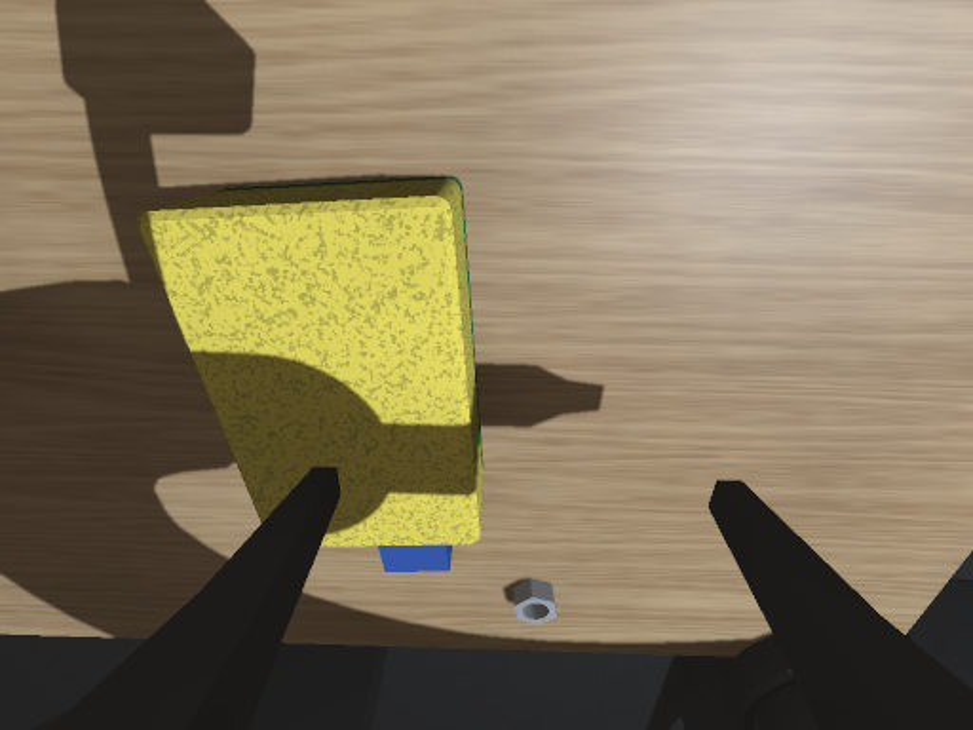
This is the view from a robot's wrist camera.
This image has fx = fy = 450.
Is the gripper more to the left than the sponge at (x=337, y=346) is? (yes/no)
no

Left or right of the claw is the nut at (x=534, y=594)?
right

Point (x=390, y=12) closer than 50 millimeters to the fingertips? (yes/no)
no

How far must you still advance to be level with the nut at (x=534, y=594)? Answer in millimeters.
approximately 45 millimeters

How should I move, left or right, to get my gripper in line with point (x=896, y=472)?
right

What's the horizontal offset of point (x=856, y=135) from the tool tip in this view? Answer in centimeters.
9.1 centimeters to the right

